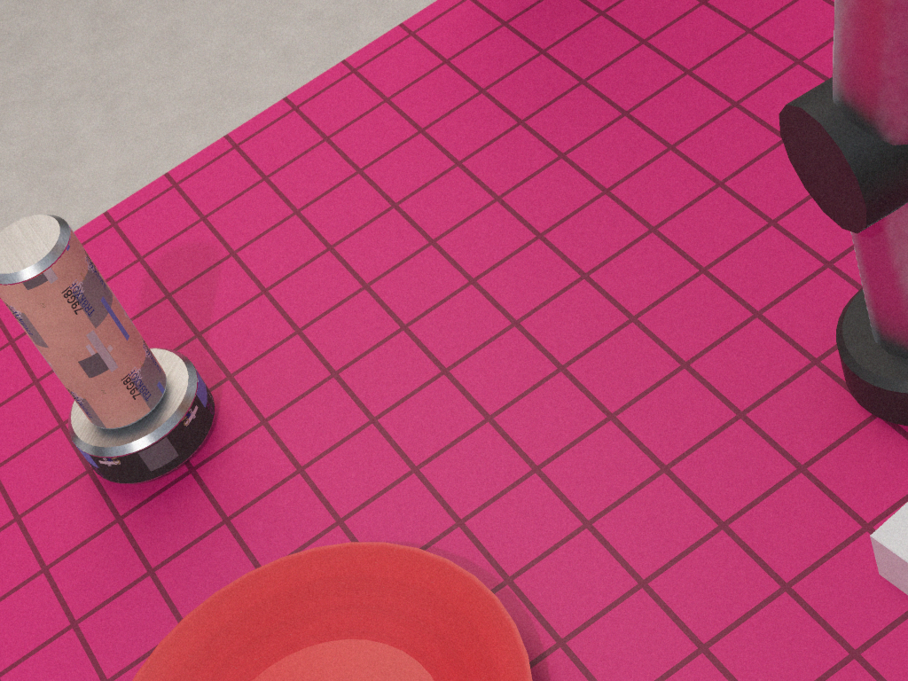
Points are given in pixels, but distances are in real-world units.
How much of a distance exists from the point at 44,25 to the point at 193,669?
2413 mm

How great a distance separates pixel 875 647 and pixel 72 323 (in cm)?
46.1

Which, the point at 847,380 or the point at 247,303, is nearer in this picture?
the point at 847,380

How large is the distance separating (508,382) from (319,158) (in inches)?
11.02

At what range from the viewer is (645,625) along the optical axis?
33.66 inches

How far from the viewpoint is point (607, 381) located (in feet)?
3.19

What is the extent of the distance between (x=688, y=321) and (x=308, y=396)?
23.4 cm

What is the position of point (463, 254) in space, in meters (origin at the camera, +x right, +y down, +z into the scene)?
(0.006, -0.054, 1.082)

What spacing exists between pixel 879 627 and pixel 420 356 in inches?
13.20

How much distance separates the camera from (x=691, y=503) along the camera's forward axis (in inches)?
35.30

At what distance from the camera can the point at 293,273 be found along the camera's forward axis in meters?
1.12

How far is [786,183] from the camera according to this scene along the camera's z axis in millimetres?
1034

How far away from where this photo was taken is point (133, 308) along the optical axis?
1.15m

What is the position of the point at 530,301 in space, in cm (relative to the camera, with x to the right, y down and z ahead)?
(4.6, -2.3, 103.4)

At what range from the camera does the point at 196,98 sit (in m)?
2.81

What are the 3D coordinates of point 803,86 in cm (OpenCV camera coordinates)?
(22.1, -16.1, 108.8)

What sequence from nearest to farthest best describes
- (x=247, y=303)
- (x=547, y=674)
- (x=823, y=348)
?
(x=547, y=674)
(x=823, y=348)
(x=247, y=303)

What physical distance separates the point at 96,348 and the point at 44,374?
17.4cm

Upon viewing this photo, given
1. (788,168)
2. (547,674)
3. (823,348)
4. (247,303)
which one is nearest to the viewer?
(547,674)

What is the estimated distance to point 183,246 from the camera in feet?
3.86

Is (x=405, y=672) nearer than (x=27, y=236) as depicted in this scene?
Yes

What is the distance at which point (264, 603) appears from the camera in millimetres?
921

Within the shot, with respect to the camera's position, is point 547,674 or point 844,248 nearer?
point 547,674
